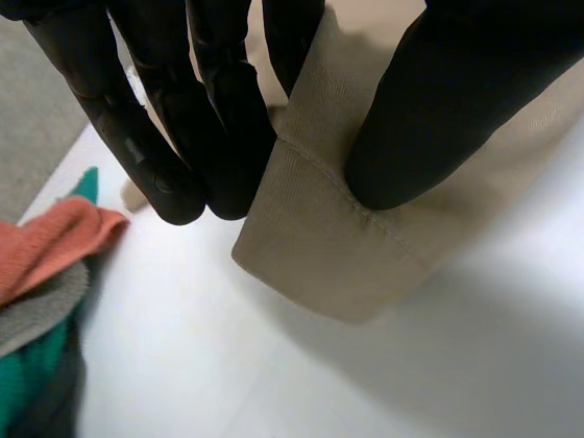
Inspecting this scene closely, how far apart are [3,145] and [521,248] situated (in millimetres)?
620

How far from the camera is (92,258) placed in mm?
340

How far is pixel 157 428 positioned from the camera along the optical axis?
213 millimetres

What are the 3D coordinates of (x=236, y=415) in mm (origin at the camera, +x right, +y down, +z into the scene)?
(-26, 93, 191)

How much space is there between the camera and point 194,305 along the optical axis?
245 millimetres

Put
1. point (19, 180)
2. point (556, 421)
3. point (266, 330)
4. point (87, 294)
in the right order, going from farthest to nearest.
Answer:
point (19, 180) → point (87, 294) → point (266, 330) → point (556, 421)

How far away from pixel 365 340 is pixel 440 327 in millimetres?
32

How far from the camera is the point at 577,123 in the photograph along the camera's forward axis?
167mm

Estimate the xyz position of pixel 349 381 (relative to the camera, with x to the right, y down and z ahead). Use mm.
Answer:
(24, 68, 170)

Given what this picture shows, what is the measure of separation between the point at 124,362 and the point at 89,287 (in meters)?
0.09

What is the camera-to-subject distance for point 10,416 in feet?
0.73

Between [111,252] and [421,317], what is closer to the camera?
[421,317]

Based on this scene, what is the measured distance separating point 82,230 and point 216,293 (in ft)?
0.50

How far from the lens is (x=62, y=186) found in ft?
1.69

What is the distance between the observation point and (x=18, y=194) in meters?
0.57

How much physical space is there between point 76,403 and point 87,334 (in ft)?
0.16

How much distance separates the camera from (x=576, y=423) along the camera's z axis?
0.12 meters

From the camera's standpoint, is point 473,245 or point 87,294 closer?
point 473,245

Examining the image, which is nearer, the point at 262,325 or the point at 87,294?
the point at 262,325

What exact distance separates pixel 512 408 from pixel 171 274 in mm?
207

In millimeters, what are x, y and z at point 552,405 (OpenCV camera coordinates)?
(81, 58, 128)

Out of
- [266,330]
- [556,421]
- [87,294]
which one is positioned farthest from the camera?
[87,294]

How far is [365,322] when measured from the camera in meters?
0.18
